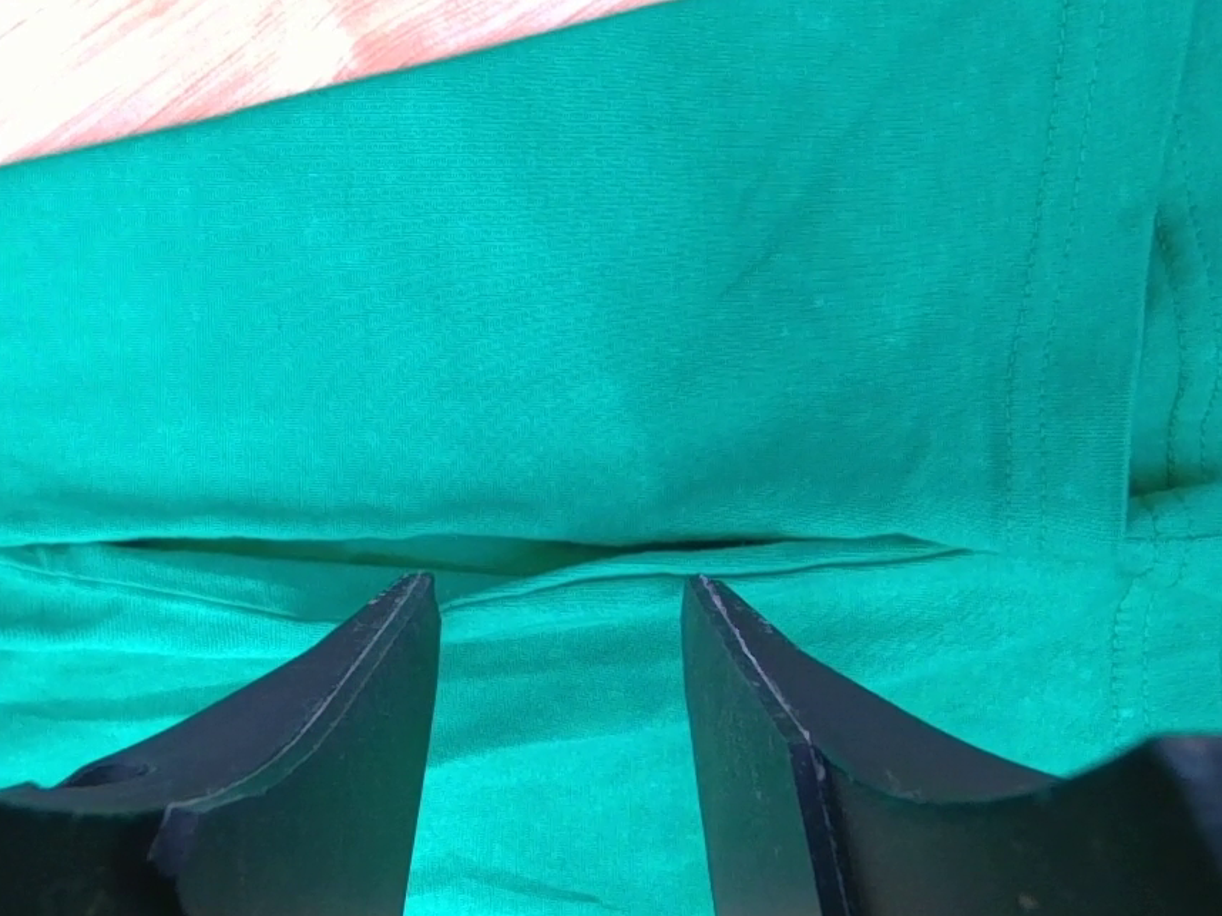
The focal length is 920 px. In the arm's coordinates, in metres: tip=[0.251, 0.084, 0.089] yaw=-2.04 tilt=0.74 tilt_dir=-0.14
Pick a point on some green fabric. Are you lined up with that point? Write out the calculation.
Green fabric: at (771, 284)
Going straight down, the gripper lands at: (643, 510)
Gap right in the picture ≈ 0.028 m
Gap up in the picture ≈ 0.051 m
Picture right, in the arm's axes = (cos(yaw), sin(yaw)) = (cos(-2.04), sin(-2.04)) = (-0.452, -0.892)
Picture up, in the arm's axes = (-sin(yaw), cos(yaw)) = (0.892, -0.452)
Move = gap right * picture right + gap up * picture up = 0.028 * (-0.452, -0.892) + 0.051 * (0.892, -0.452) = (0.033, -0.048) m
Target = tip + move = (0.251, 0.084) + (0.033, -0.048) = (0.284, 0.036) m
Distance to move = sqrt(0.033^2 + (-0.048)^2) = 0.058 m
Lined up (within 0.02 m)? 0.058 >= 0.02, so no
